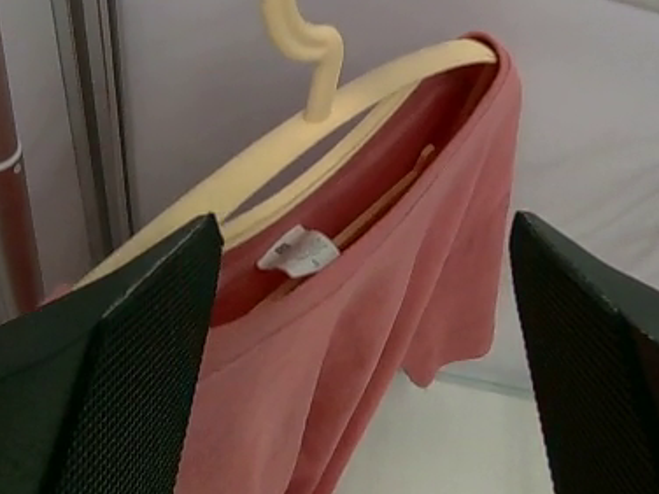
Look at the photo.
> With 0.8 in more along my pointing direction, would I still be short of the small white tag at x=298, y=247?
yes
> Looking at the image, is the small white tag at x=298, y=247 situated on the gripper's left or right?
Left.
